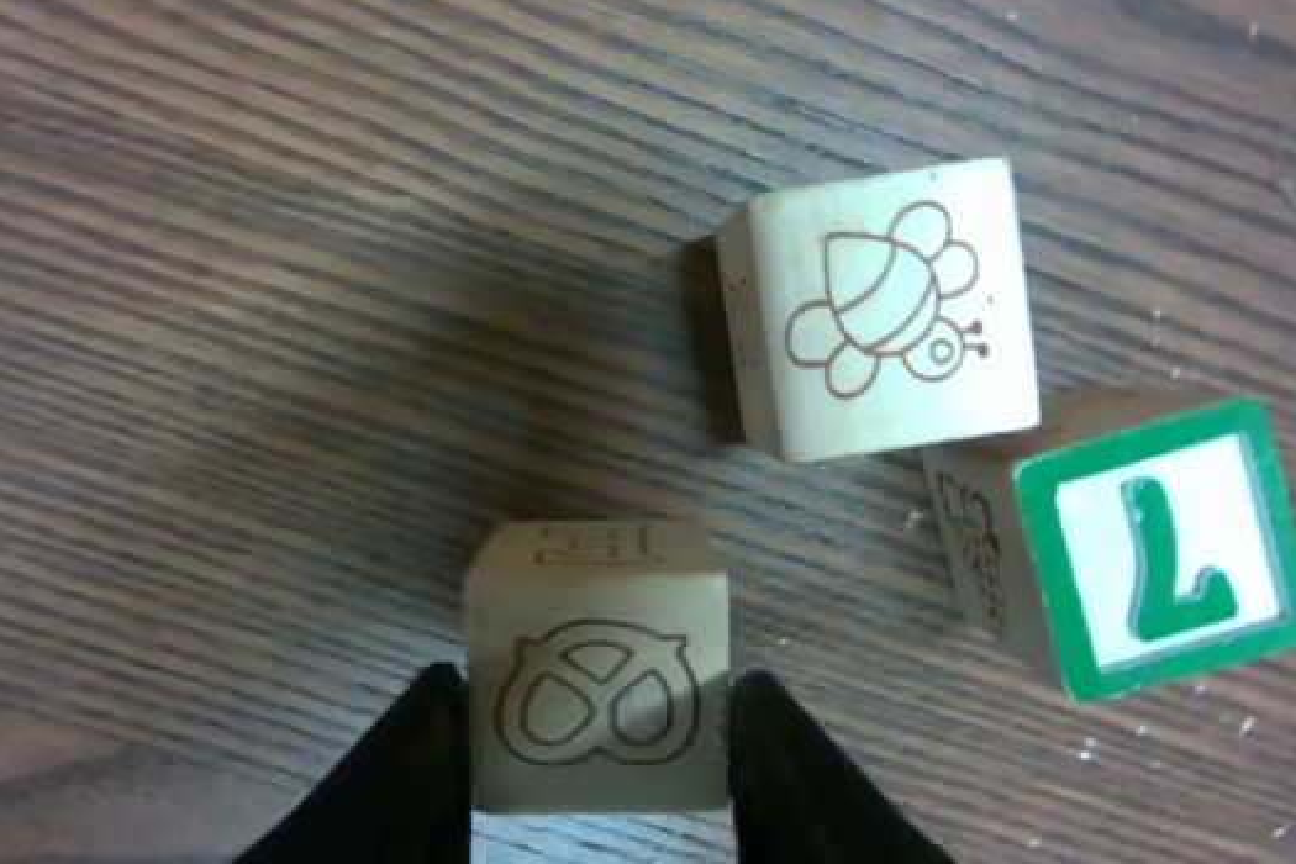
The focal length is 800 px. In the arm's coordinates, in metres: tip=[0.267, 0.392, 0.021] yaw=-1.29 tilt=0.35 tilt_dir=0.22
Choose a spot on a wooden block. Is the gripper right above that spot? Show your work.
Wooden block: pixel (961, 401)
Spot straight below the gripper: (618, 710)
Error right in the image ≈ 0.037 m
Error up in the image ≈ 0.037 m
Image right, in the arm's axes = (cos(yaw), sin(yaw)) = (cos(-1.29), sin(-1.29)) = (0.277, -0.961)
Image up, in the arm's axes = (-sin(yaw), cos(yaw)) = (0.961, 0.277)
Move = error right × image right + error up × image up = 0.037 × (0.277, -0.961) + 0.037 × (0.961, 0.277) = (0.046, -0.025) m
Target = tip + move = (0.267, 0.392) + (0.046, -0.025) = (0.313, 0.367) m
Distance to move = √(0.046² + (-0.025)²) = 0.052 m
Lined up (within 0.02 m)? 0.052 ≥ 0.02, so no
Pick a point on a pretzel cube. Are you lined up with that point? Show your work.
Pretzel cube: pixel (596, 687)
Spot straight below the gripper: (618, 710)
Error right in the image ≈ -0.002 m
Error up in the image ≈ 0.006 m
Image right, in the arm's axes = (cos(yaw), sin(yaw)) = (cos(-1.29), sin(-1.29)) = (0.277, -0.961)
Image up, in the arm's axes = (-sin(yaw), cos(yaw)) = (0.961, 0.277)
Move = error right × image right + error up × image up = -0.002 × (0.277, -0.961) + 0.006 × (0.961, 0.277) = (0.005, 0.004) m
Target = tip + move = (0.267, 0.392) + (0.005, 0.004) = (0.272, 0.396) m
Distance to move = √(0.005² + 0.004²) = 0.006 m
Lined up (within 0.02 m)? 0.006 < 0.02, so yes
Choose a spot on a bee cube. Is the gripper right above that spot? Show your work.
Bee cube: pixel (880, 309)
Spot straight below the gripper: (618, 710)
Error right in the image ≈ 0.028 m
Error up in the image ≈ 0.047 m
Image right, in the arm's axes = (cos(yaw), sin(yaw)) = (cos(-1.29), sin(-1.29)) = (0.277, -0.961)
Image up, in the arm's axes = (-sin(yaw), cos(yaw)) = (0.961, 0.277)
Move = error right × image right + error up × image up = 0.028 × (0.277, -0.961) + 0.047 × (0.961, 0.277) = (0.053, -0.014) m
Target = tip + move = (0.267, 0.392) + (0.053, -0.014) = (0.320, 0.378) m
Distance to move = √(0.053² + (-0.014)²) = 0.055 m
Lined up (within 0.02 m)? 0.055 ≥ 0.02, so no
